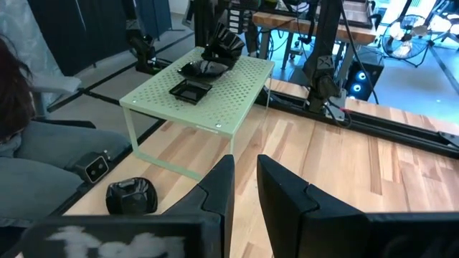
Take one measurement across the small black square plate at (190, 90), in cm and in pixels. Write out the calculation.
Real size ≈ 6.5 cm
Opposite edges: (174, 87), (205, 95)
Size in pixels = √((205 − 174)² + (95 − 87)²) = 32 px
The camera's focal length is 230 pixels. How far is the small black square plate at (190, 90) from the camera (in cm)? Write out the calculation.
Distance = focal length × real size / size in pixels = 230 × 6.5 / 32 = 46.7 cm
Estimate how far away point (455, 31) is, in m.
3.548
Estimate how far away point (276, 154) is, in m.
0.559
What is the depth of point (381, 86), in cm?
270.0
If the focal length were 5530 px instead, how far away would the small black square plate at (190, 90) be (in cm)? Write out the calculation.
Distance = focal length × real size / size in pixels = 5530 × 6.5 / 32 = 1123.3 cm
